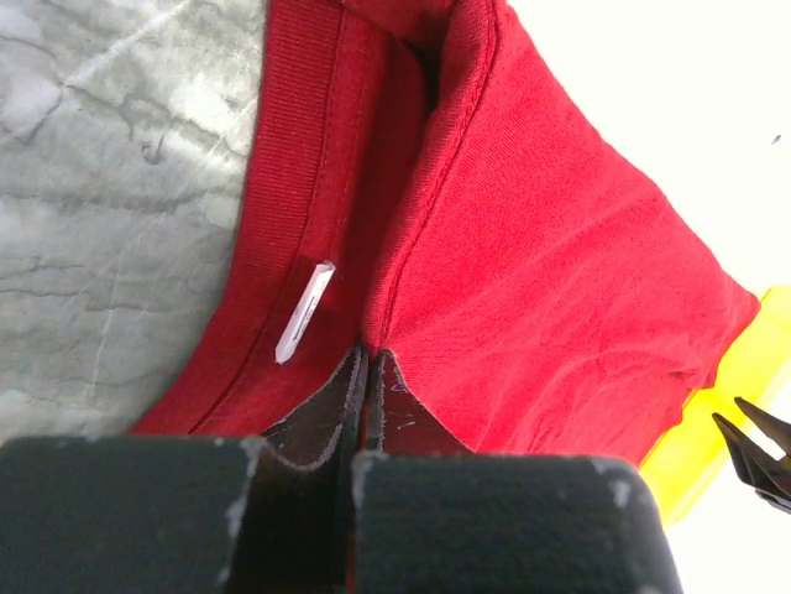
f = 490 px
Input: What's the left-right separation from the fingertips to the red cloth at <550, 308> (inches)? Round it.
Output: Just about 3 in right.
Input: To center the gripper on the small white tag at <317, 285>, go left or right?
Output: Left, judging by the image.
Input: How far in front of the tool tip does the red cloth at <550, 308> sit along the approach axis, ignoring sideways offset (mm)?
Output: Around 62 mm to go.
